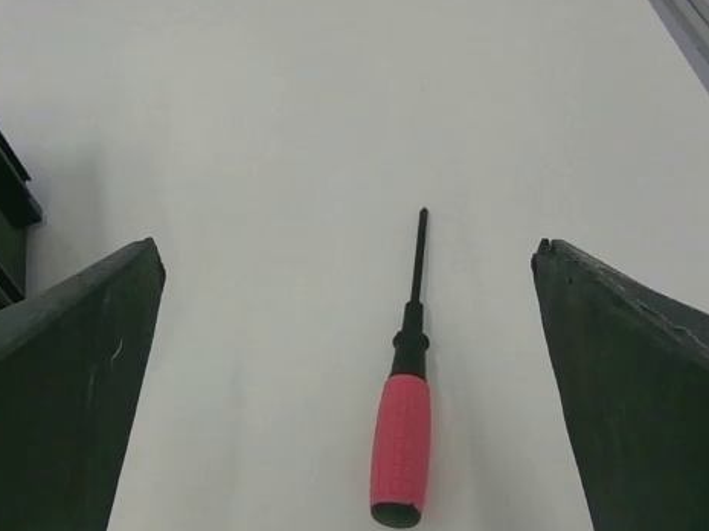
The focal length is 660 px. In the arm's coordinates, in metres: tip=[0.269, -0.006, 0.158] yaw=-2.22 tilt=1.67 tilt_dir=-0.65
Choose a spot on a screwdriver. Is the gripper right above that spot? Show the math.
Screwdriver: pixel (398, 455)
Where the gripper would land: (383, 467)
Gap right in the image ≈ 0.006 m
Gap up in the image ≈ 0.004 m
Image right, in the arm's axes = (cos(yaw), sin(yaw)) = (cos(-2.22), sin(-2.22)) = (-0.605, -0.797)
Image up, in the arm's axes = (-sin(yaw), cos(yaw)) = (0.797, -0.605)
Move = gap right × image right + gap up × image up = 0.006 × (-0.605, -0.797) + 0.004 × (0.797, -0.605) = (0.000, -0.007) m
New position = tip + move = (0.269, -0.006) + (0.000, -0.007) = (0.269, -0.013) m
Length of the move = √(0.000² + (-0.007)²) = 0.007 m
Lined up (within 0.02 m)? 0.007 < 0.02, so yes
